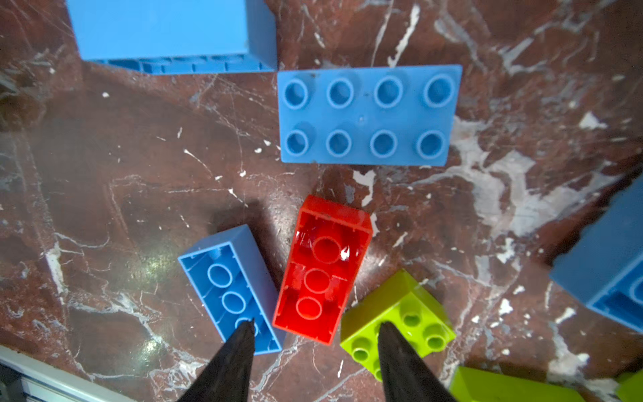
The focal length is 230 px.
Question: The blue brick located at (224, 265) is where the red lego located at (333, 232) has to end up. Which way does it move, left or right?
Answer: left

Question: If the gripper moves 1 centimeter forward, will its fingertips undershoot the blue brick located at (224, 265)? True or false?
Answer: true

